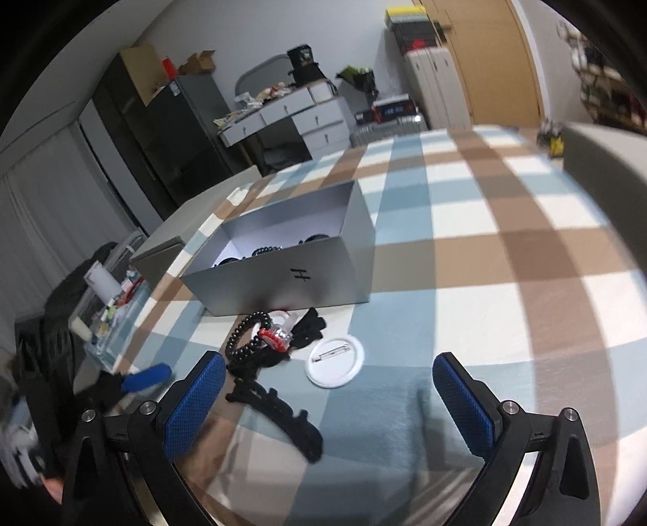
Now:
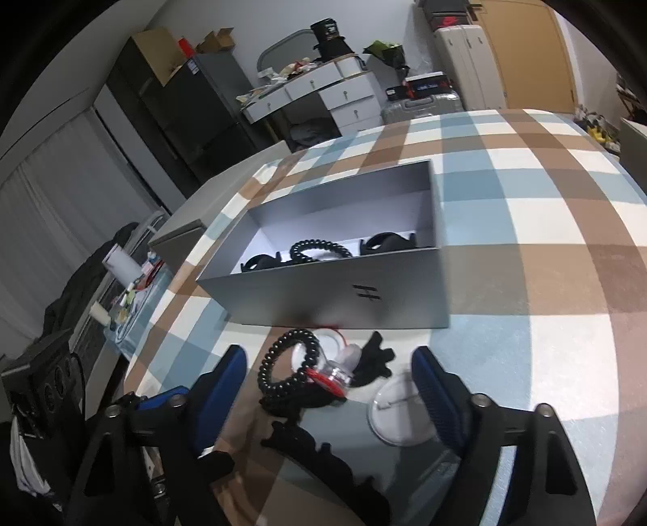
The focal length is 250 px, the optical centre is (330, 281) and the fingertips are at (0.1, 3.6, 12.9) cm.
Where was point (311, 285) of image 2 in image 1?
[263, 273]
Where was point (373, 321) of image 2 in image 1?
[312, 302]
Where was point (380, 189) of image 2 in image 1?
[320, 205]
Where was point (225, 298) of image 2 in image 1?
[203, 292]
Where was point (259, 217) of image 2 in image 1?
[229, 230]
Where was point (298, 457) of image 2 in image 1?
[253, 402]
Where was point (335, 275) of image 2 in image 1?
[277, 263]
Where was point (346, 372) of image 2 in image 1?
[286, 331]
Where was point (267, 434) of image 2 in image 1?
[231, 389]
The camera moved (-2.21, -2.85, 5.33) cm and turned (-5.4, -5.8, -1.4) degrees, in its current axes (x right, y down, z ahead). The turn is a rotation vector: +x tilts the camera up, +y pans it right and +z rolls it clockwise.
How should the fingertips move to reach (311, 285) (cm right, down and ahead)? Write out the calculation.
Match in image 1: (263, 273)
Lens distortion: small
With the camera's turn undone = (263, 273) rotated by (5.4, 5.8, 1.4) degrees = (290, 248)
Disparity in y = 248 - 285 = -37 px
Pixels from centre = 248 - 281 = -33 px
Depth = (focal length * move down - pixels from centre * move ahead) / disparity = (250 * (-2.85) - (-33) * 5.33) / (-37) = (-712.5 - (-175.89)) / (-37) = -536.61 / (-37) = 14.5 cm
Right of the camera = (x - centre x) * depth / focal length = (311 - 330) * 14.5 / 250 = -1.1 cm
Down from the camera = (y - centre y) * depth / focal length = (285 - 281) * 14.5 / 250 = 0.2 cm
Offset = (right, down, depth) - fingertips = (-1.1, 0.2, 14.5) - (0.1, 3.6, 12.9) = (-1.2, -3.4, 1.6) cm
Is that point where the fingertips would close? no
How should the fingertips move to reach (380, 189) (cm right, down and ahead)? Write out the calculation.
Match in image 1: (320, 205)
Lens distortion: too large to triangulate
Depth ≈ 18.2 cm
Right of the camera ≈ 3.9 cm
Down from the camera ≈ -7.1 cm
Offset = (right, down, depth) - fingertips = (3.9, -7.1, 18.2) - (0.1, 3.6, 12.9) = (3.8, -10.7, 5.3) cm
Is that point where the fingertips would close? no
